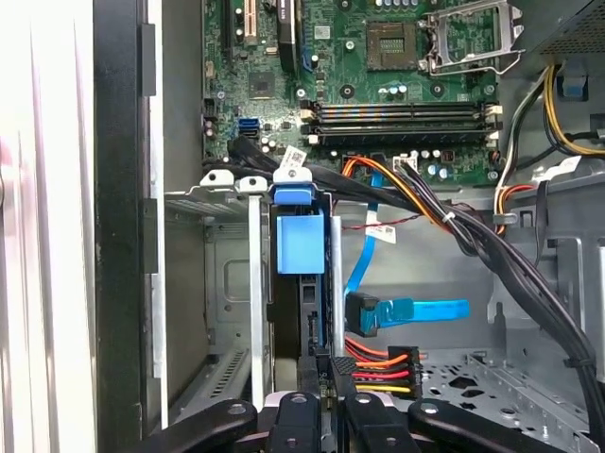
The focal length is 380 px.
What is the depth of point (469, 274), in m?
0.327
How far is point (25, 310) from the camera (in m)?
0.334
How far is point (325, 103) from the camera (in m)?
0.314
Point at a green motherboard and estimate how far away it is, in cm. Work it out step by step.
Pixel: (362, 46)
Edges: (204, 92), (496, 92)
Size in the image = 496 - 204 = 292 px
Real size: about 24.5 cm
Distance = focal length * real size / size in the image = 380 * 24.5 / 292 = 31.9 cm
